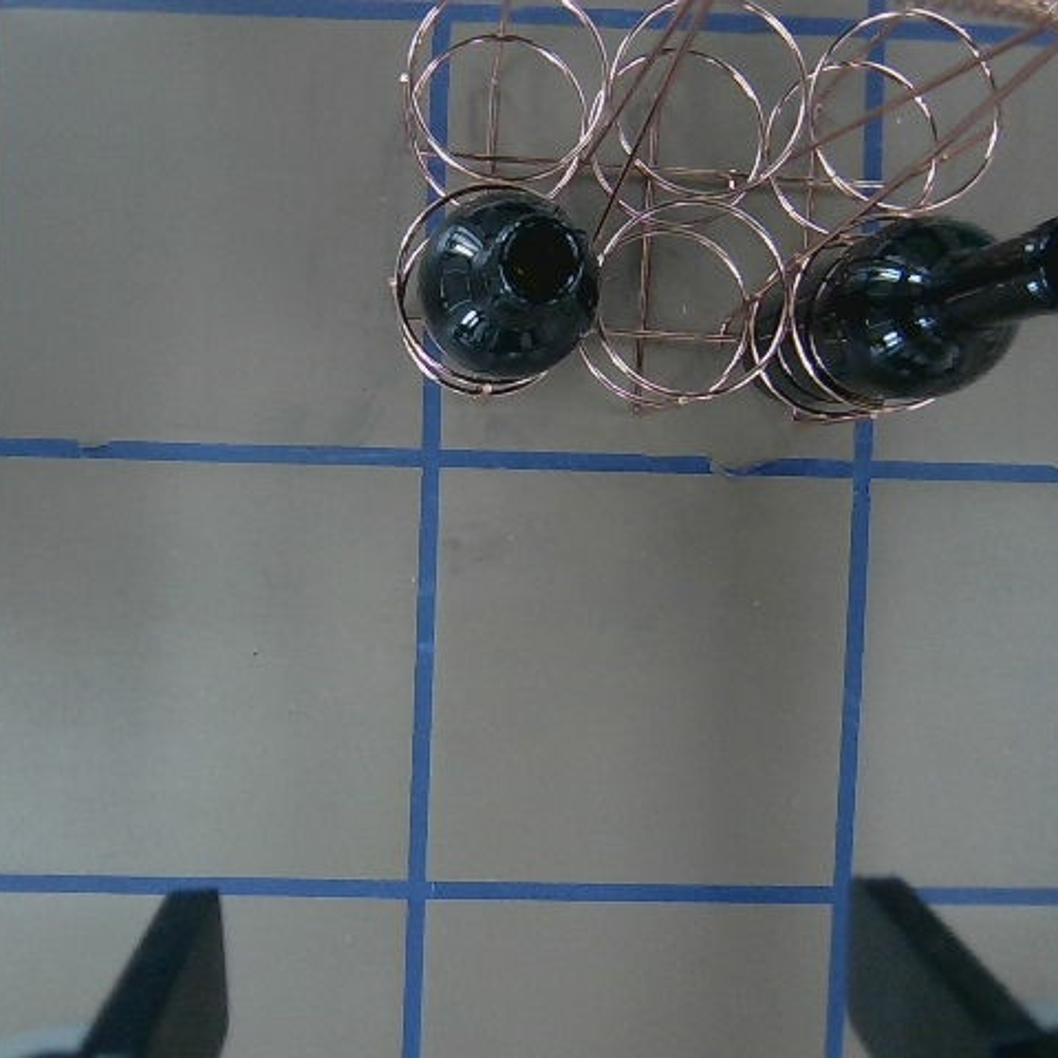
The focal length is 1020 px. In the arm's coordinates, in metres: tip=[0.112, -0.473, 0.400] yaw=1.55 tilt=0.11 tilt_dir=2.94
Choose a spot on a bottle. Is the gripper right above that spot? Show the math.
Bottle: pixel (508, 274)
Going straight down, the gripper lands at: (463, 646)
Error right in the picture ≈ 0.008 m
Error up in the picture ≈ 0.136 m
Picture right, in the arm's axes = (cos(yaw), sin(yaw)) = (cos(1.55), sin(1.55)) = (0.021, 1.000)
Picture up, in the arm's axes = (-sin(yaw), cos(yaw)) = (-1.000, 0.021)
Move = error right · picture right + error up · picture up = 0.008 · (0.021, 1.000) + 0.136 · (-1.000, 0.021) = (-0.136, 0.011) m
New position = tip + move = (0.112, -0.473) + (-0.136, 0.011) = (-0.024, -0.462) m
Length of the move = √((-0.136)² + 0.011²) = 0.136 m
Lined up (within 0.02 m)? 0.136 ≥ 0.02, so no
